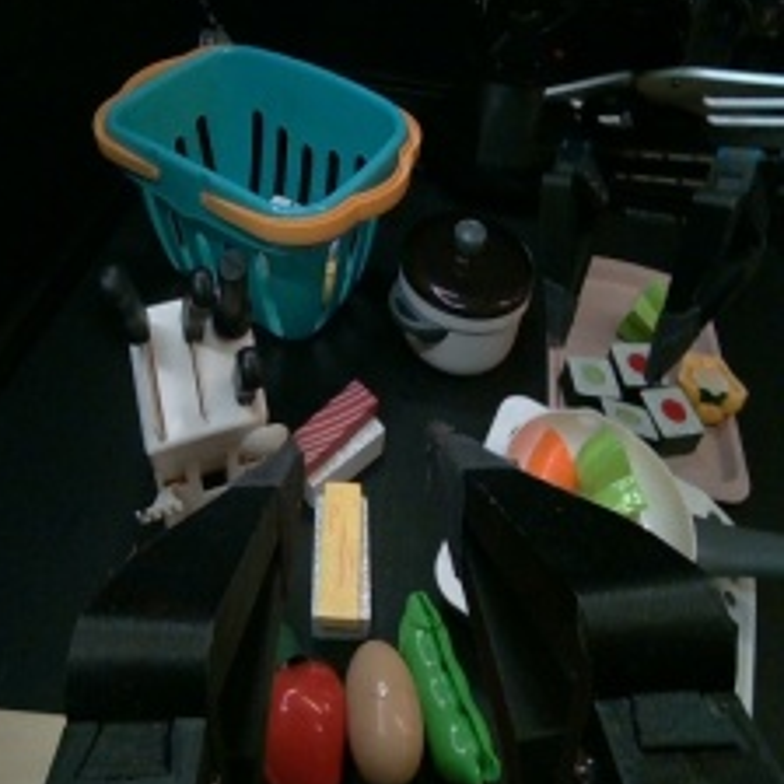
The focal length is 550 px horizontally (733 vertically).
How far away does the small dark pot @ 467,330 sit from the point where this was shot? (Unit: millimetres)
Roughly 469 mm
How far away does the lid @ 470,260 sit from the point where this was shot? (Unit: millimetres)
Roughly 480 mm
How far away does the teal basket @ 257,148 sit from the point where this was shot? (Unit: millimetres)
Roughly 624 mm
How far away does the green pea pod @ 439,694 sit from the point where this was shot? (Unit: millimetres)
Roughly 307 mm
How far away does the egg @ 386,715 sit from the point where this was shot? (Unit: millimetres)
Roughly 292 mm
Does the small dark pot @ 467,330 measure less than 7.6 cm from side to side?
No
